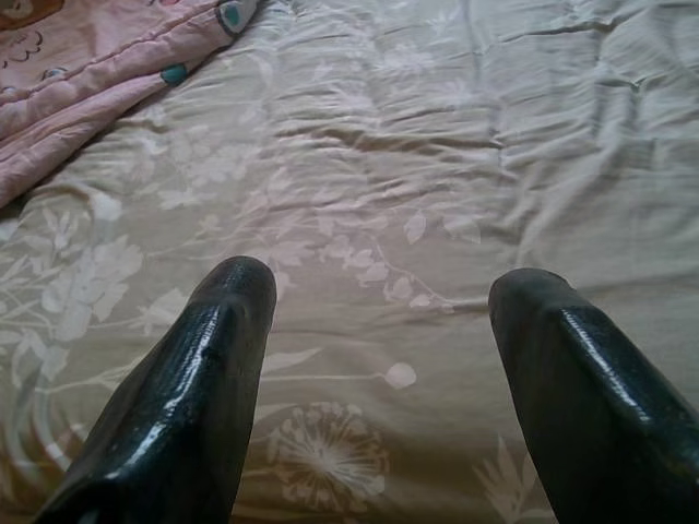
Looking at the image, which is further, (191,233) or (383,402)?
(191,233)

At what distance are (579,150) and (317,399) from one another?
34.0 cm

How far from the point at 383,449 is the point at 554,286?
0.255 meters

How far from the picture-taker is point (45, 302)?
0.428 m

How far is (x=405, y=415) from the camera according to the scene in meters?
0.308

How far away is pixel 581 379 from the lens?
6.5cm

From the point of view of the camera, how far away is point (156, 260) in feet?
1.441

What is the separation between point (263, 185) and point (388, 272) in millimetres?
188

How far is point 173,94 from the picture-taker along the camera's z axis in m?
0.639

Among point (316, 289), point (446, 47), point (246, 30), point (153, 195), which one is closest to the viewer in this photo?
point (316, 289)

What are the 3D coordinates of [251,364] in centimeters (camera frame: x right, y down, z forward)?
(-1.8, 1.9, 8.4)

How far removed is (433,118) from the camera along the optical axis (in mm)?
499

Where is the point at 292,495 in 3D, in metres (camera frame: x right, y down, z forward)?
(-0.040, 0.169, 0.318)

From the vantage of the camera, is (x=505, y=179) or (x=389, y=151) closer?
(x=505, y=179)

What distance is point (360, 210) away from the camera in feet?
1.416

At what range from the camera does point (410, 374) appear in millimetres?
321

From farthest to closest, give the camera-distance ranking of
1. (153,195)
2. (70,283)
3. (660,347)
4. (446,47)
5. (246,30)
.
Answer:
(246,30), (446,47), (153,195), (70,283), (660,347)

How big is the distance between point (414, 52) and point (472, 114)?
0.164 m

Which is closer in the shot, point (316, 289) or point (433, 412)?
point (433, 412)

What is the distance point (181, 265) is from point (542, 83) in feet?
1.455

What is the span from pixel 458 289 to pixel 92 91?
1.926 ft

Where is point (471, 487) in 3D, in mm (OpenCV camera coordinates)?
(83, 151, 293)

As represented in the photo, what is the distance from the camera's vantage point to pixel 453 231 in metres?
0.393
